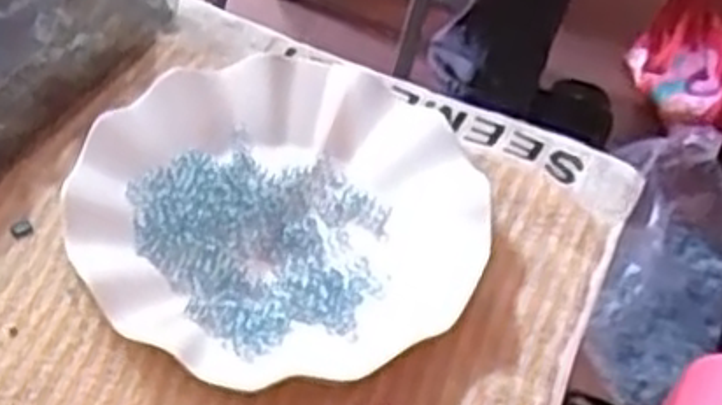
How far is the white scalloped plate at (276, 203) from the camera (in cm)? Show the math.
Endpoints: (61, 221), (491, 221)
True size ≈ 19.6 cm
Apparent size = 491 − 61 = 430 px
Focal length ≈ 1050 px
Distance from the camera = focal length × true size ÷ apparent size = 1050 × 19.6 ÷ 430 = 47.9 cm
